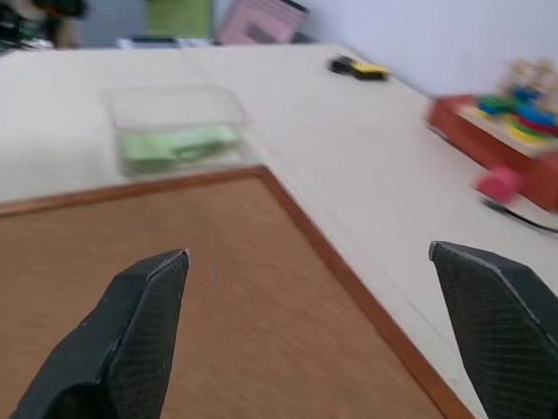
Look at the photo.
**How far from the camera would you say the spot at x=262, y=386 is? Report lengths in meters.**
0.249 m

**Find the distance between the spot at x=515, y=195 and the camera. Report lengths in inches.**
20.9 in

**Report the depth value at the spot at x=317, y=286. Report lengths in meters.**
0.323 m

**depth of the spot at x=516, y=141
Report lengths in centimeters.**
52.7 cm

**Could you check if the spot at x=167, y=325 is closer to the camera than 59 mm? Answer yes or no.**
No

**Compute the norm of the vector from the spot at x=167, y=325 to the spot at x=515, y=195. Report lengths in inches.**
22.1 in

